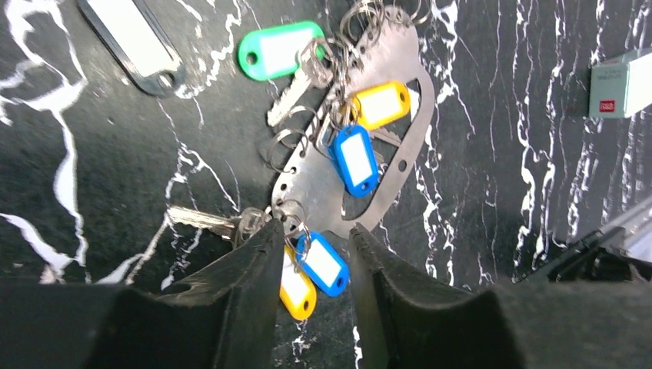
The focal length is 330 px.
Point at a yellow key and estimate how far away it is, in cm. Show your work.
Position in the image: (381, 101)
Edge pixels: (375, 86), (387, 123)
Size in the image = sqrt((387 - 375)**2 + (123 - 86)**2) = 39 px
True size ~ 2.3 cm
Distance from the camera = focal length * true size / size in the image = 330 * 2.3 / 39 = 19.5 cm
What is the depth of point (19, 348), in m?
0.030
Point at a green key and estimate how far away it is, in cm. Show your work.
Position in the image: (270, 48)
Edge pixels: (276, 27), (286, 74)
Size in the image = sqrt((286 - 276)**2 + (74 - 27)**2) = 48 px
True size ~ 2.2 cm
Distance from the camera = focal length * true size / size in the image = 330 * 2.2 / 48 = 15.1 cm
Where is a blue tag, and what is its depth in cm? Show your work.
Position in the image: (322, 264)
Edge pixels: (307, 275), (336, 252)
Size in the image = sqrt((336 - 307)**2 + (275 - 252)**2) = 37 px
True size ~ 2.1 cm
Distance from the camera = focal length * true size / size in the image = 330 * 2.1 / 37 = 18.7 cm
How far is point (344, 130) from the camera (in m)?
0.185
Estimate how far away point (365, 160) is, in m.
0.195
